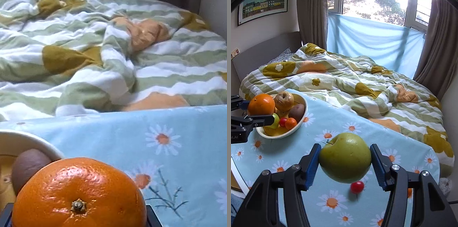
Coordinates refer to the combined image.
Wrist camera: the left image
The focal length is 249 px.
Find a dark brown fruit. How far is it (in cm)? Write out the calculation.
Position in the image: (29, 163)
Opposite edges: (11, 181), (42, 152)
Size in the image = sqrt((42 - 11)**2 + (181 - 152)**2) = 42 px
Real size ~ 4.5 cm
Distance from the camera = focal length * real size / size in the image = 249 * 4.5 / 42 = 26.7 cm
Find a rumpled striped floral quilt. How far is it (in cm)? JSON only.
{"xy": [21, 60], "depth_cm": 66.2}
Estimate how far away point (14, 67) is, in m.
0.66
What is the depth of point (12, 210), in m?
0.10
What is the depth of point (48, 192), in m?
0.09
